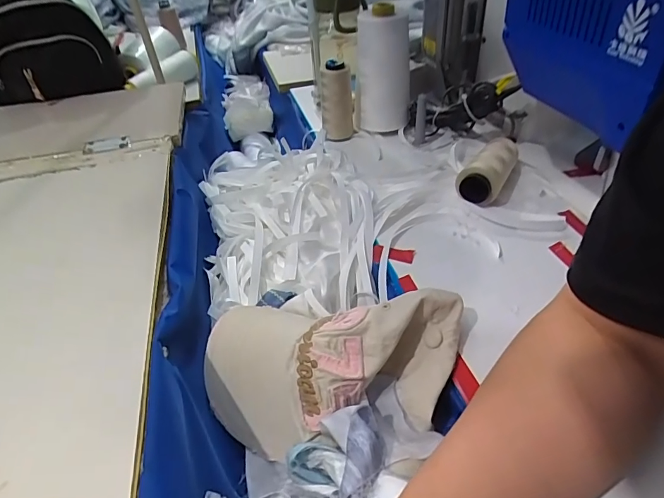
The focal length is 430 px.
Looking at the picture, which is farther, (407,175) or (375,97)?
(375,97)

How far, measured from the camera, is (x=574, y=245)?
45.3cm

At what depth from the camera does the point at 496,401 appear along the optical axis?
26.4 centimetres

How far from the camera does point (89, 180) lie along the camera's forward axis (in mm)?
527

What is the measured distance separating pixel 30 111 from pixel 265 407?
71.6 centimetres

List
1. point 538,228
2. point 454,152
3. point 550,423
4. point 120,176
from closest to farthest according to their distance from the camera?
point 550,423 < point 538,228 < point 120,176 < point 454,152

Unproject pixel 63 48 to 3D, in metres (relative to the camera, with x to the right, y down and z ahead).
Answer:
(-0.467, -0.349, 0.740)

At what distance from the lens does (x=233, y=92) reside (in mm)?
1187

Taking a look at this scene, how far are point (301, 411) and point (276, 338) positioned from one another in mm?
67

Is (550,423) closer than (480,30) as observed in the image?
Yes

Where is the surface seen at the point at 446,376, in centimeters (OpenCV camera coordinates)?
(8.9, 9.9, 33.2)

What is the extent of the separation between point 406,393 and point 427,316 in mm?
63

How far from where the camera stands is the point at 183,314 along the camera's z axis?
0.371 meters

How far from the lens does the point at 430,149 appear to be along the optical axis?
0.625 m

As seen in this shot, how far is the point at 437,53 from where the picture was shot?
69.2 cm

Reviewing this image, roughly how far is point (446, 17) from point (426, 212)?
35.7cm

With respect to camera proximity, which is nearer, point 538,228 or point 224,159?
point 538,228

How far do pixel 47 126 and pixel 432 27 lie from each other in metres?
0.636

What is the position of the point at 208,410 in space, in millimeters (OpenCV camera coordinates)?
(-107, 139, 368)

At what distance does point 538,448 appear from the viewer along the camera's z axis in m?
0.234

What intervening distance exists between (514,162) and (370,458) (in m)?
0.416

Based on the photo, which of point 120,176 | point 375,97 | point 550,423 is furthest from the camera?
point 375,97

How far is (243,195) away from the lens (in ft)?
1.812
